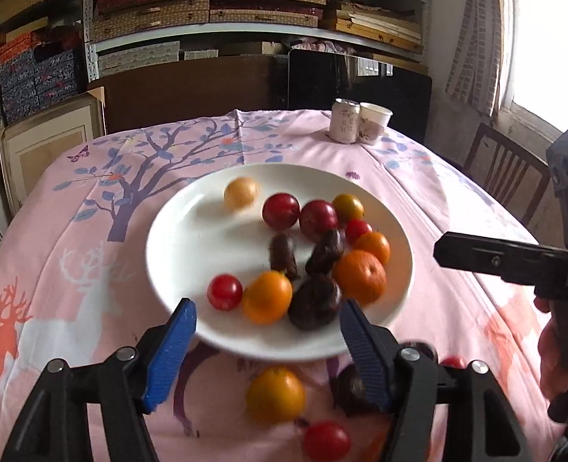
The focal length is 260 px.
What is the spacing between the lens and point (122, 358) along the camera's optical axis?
63 millimetres

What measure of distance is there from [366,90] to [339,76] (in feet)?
0.584

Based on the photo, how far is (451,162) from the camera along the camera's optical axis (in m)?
1.313

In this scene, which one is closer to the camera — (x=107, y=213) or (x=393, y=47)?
(x=107, y=213)

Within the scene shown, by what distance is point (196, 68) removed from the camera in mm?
952

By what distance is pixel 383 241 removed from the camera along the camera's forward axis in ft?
0.751

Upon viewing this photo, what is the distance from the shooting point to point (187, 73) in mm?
951

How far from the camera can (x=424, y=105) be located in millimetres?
1315

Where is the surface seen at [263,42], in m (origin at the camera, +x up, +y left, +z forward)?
(0.932, 0.085, 1.030)

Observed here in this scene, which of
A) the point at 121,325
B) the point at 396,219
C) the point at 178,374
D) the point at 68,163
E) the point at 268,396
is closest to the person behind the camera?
the point at 268,396

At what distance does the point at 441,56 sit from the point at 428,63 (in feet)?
0.421

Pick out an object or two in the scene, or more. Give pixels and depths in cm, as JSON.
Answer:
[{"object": "drink can", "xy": [345, 121], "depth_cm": 50.0}, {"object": "white plate", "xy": [183, 230], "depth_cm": 25.5}, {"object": "orange fruit", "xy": [276, 395], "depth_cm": 12.9}, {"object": "red tomato", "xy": [326, 441], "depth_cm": 11.5}, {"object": "dark fruit", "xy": [349, 390], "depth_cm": 14.4}, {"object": "paper cup", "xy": [374, 123], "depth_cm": 50.6}]

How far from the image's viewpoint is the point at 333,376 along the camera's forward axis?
0.169 meters

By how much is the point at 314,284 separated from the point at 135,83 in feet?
3.923

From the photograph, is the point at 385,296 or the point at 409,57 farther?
the point at 409,57

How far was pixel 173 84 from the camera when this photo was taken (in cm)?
95.5

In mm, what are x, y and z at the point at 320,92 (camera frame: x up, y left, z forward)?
(670, -186, 1128)

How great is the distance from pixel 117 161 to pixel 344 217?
16.57 inches
